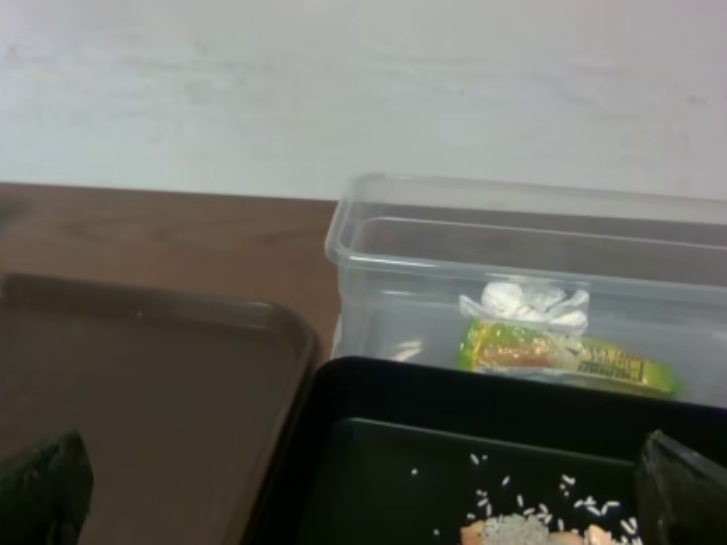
(1) How far to go forward till I'm level with the black tray @ 376,483 (millimetres)?
Solution: about 153 mm
(2) What distance lies between the brown serving tray @ 24,359 and the tips of the gripper (millimetres)?
Solution: about 377 mm
(3) wrist cam: the black tray @ 376,483 above or below the jaws' center line, how far
(Unit: millimetres)
Solution: down: 153 mm
(4) Where is the black tray @ 376,483 left-right relative to the gripper fingers, and how far (millimetres)?
Solution: right: 12 mm
